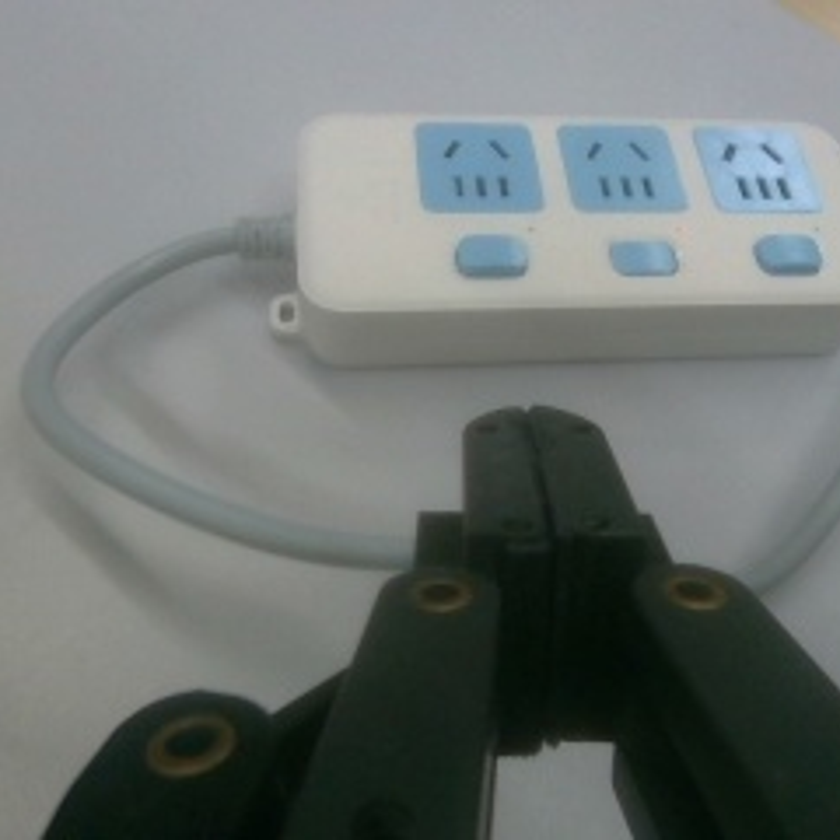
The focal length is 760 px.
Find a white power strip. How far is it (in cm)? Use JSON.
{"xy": [516, 239], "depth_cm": 20.3}
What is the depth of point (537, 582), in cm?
7.9
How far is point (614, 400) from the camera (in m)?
0.219
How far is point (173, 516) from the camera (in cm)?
18.4
